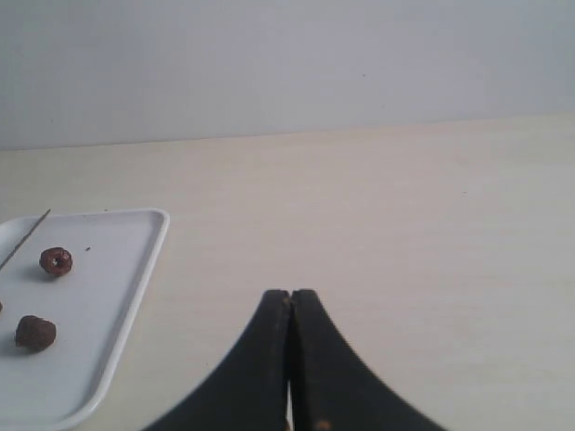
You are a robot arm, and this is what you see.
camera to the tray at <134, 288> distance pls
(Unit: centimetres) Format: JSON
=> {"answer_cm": 41.8}
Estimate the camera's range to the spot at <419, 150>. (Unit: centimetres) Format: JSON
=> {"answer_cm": 60.8}
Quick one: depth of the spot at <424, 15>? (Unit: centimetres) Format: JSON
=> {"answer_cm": 58.4}
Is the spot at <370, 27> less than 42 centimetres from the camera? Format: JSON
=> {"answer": false}
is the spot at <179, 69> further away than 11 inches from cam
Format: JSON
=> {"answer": true}
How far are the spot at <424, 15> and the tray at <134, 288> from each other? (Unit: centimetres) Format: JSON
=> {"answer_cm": 48.2}
